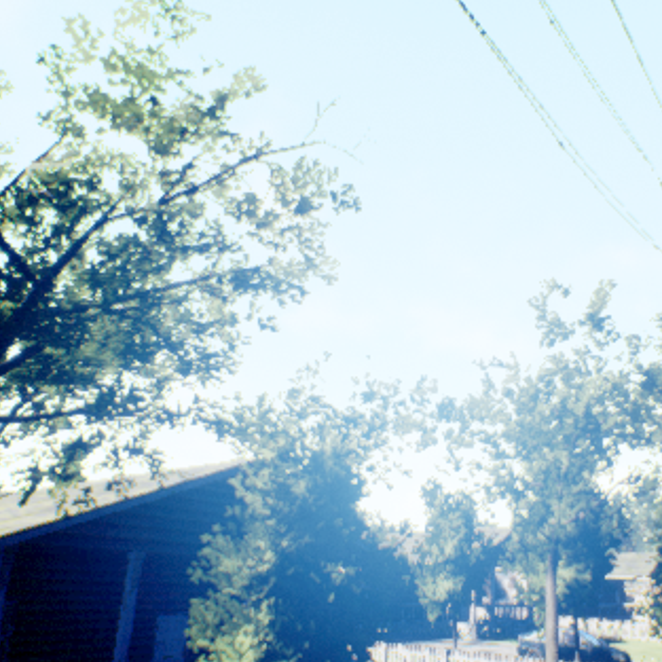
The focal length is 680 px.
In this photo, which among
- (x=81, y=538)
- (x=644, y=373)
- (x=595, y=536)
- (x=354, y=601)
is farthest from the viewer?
(x=595, y=536)

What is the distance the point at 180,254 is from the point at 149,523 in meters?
8.36

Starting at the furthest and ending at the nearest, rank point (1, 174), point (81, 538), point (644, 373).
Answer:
point (644, 373), point (81, 538), point (1, 174)

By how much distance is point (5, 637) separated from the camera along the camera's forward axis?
17.1m

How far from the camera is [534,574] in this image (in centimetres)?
2302

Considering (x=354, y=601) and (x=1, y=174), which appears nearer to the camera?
(x=1, y=174)

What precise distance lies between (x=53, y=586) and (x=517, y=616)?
4074 centimetres

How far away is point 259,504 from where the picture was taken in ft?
36.3

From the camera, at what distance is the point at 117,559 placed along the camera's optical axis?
17.3 m

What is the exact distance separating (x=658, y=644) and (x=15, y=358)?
46.3 meters

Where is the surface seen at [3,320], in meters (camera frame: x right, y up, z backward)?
(-3.36, 0.08, -7.85)

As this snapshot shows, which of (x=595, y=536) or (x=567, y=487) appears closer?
(x=567, y=487)

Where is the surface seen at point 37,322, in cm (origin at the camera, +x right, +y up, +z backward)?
(-265, 5, -686)

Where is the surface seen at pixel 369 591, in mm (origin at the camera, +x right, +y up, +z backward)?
(717, -4422, -11367)

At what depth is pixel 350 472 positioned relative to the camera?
11.4 metres

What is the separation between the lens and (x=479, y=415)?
20368mm

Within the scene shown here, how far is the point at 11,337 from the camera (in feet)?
23.6

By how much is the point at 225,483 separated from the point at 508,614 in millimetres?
41608

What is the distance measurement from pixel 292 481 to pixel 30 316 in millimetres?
4798

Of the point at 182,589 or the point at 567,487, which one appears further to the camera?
the point at 182,589

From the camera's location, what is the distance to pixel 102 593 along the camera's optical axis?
18966 millimetres

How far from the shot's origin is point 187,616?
20750 millimetres

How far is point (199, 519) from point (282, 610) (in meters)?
6.02
